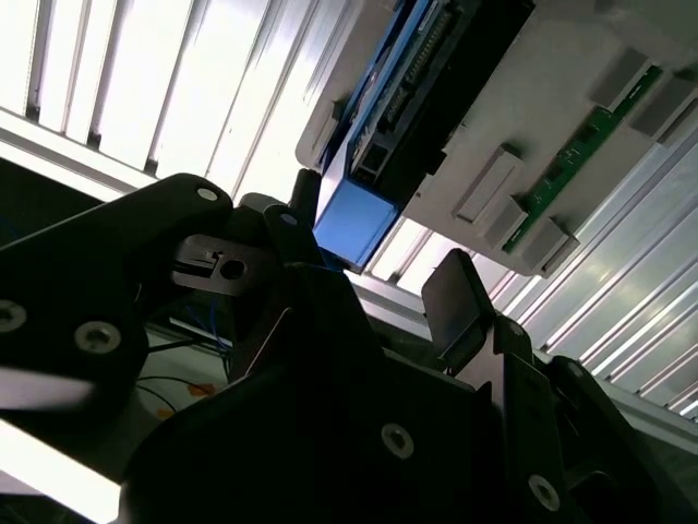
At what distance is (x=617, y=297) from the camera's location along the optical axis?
353mm

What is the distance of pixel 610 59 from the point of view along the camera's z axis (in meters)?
0.254

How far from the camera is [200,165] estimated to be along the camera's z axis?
0.990ft

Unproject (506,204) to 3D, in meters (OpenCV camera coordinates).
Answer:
(0.111, -0.039, 0.301)

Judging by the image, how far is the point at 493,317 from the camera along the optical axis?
122mm

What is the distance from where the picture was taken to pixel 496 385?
0.092 metres

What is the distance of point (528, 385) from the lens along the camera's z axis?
9.1 cm

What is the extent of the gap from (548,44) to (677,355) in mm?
312

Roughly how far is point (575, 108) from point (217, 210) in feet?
0.843

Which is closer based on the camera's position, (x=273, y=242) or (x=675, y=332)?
(x=273, y=242)

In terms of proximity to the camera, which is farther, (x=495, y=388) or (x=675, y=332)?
(x=675, y=332)

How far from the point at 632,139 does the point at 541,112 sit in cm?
6.6

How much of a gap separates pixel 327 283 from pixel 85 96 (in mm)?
275

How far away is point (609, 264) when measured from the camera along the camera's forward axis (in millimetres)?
337

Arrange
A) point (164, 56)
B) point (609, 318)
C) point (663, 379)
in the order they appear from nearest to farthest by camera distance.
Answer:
1. point (164, 56)
2. point (609, 318)
3. point (663, 379)

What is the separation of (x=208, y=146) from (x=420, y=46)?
0.206m

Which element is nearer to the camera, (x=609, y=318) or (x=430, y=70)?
(x=430, y=70)

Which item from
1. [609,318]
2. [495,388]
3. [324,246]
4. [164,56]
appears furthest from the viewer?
[609,318]

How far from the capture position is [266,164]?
0.987 ft

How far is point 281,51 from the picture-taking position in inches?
10.33

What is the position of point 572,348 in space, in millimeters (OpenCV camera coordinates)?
(201, 80, 384)

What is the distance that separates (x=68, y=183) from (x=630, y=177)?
0.400 meters

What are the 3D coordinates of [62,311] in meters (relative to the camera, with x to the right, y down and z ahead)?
(-0.042, 0.008, 0.063)
